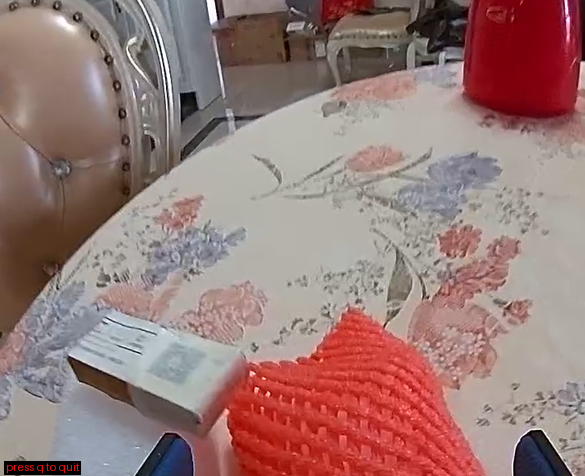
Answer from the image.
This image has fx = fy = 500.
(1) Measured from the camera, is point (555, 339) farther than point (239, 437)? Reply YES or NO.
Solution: YES
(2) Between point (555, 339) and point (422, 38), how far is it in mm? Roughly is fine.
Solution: Best guess: 2284 millimetres.
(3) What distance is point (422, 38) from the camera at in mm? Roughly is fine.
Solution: Close to 2222 millimetres.
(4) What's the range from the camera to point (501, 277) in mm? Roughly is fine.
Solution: 284 millimetres, roughly.
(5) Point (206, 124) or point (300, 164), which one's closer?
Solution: That's point (300, 164).
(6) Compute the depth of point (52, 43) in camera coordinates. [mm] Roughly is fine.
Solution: Approximately 477 millimetres.
